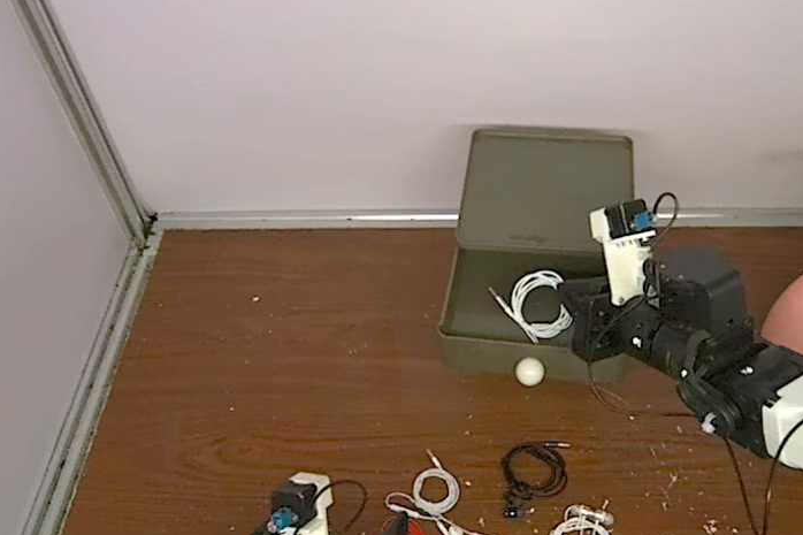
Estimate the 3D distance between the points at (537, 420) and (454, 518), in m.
0.16
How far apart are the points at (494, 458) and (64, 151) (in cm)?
69.8
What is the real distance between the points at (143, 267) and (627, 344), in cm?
78.7
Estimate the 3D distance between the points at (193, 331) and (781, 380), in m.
0.79
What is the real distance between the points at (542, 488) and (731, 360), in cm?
36.5
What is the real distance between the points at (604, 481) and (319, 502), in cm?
39.8
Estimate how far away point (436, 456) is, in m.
0.99
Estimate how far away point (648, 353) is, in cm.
72.6
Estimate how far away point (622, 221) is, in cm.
74.4
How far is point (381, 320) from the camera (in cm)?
112.5
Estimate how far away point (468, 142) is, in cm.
102.5
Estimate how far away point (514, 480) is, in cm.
95.8
